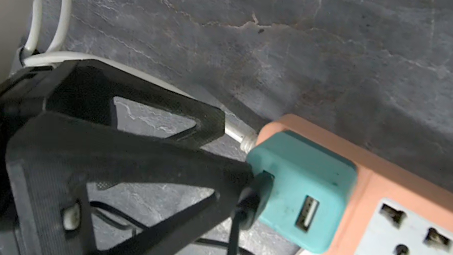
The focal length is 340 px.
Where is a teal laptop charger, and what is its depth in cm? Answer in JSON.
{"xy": [315, 175], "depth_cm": 12.6}
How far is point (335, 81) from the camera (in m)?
0.191
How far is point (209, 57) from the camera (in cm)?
22.6
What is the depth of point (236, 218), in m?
0.111
